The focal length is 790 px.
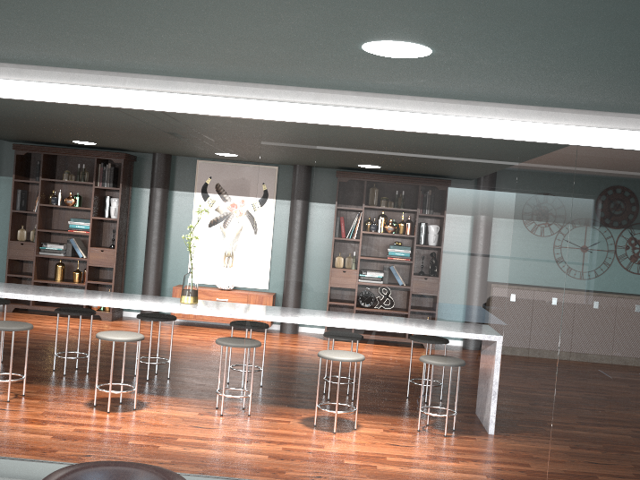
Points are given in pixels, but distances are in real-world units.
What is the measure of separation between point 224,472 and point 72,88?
2.16 m

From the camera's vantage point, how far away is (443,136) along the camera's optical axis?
3.87m

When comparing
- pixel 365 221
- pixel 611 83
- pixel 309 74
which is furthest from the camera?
pixel 365 221

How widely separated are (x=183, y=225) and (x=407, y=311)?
6329 mm

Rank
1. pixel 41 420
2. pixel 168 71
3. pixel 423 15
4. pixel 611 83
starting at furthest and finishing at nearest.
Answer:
pixel 41 420
pixel 168 71
pixel 611 83
pixel 423 15

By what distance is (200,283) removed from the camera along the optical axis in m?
9.81

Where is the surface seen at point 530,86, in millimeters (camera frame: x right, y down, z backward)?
(867, -633, -3249)

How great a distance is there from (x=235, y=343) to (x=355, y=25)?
11.0 feet

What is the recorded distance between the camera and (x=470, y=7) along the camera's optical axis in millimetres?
2179

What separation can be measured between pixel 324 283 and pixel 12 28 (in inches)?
70.8

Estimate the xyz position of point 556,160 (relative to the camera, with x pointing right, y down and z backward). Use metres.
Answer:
(1.15, -0.39, -3.85)

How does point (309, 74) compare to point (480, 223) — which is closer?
point (309, 74)

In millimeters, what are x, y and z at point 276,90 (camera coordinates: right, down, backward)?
(-210, -715, -3813)

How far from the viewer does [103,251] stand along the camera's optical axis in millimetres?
9825

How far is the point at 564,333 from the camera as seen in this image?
387 cm

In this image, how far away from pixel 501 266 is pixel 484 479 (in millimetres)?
1055

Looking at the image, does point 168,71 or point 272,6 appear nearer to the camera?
point 272,6

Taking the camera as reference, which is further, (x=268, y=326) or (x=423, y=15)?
(x=268, y=326)

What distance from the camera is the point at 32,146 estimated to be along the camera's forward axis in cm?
937

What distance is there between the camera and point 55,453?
4426mm

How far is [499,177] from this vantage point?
386 centimetres

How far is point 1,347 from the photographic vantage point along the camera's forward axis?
5.64 meters

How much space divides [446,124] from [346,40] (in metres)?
1.25
